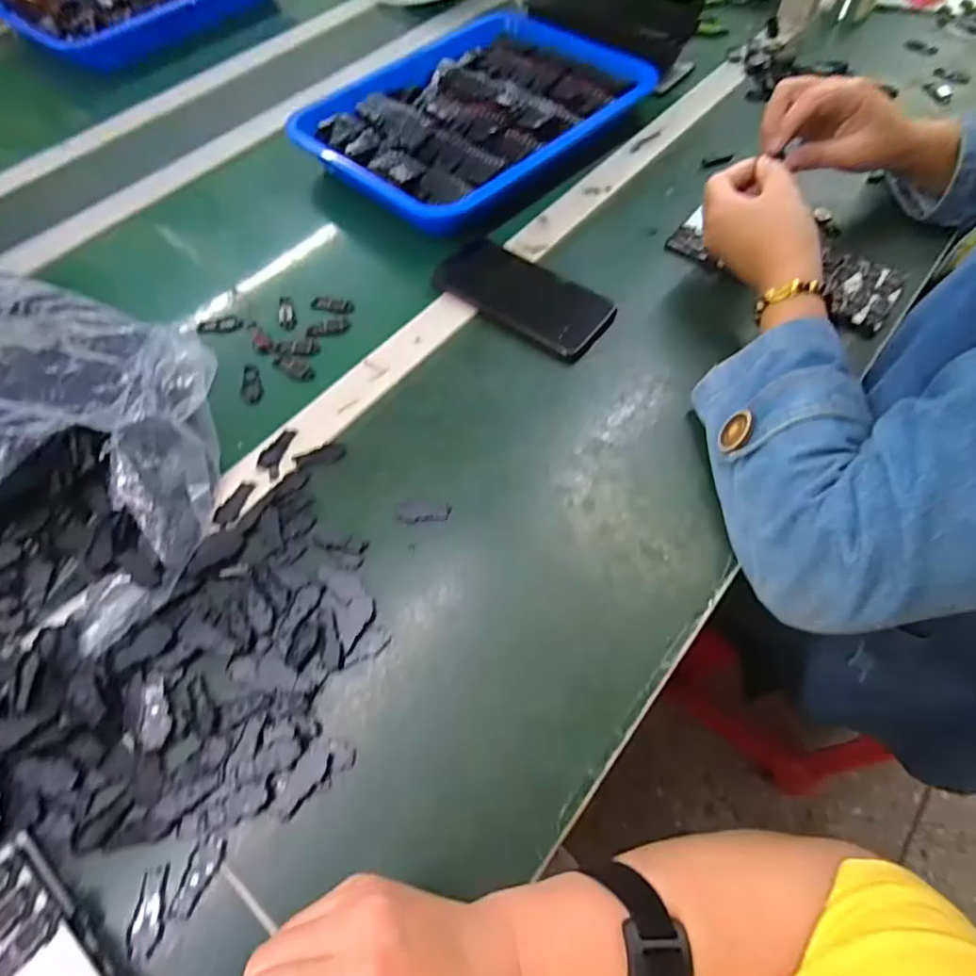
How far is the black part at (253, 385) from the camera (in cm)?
45.8
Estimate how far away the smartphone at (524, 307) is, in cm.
48.8
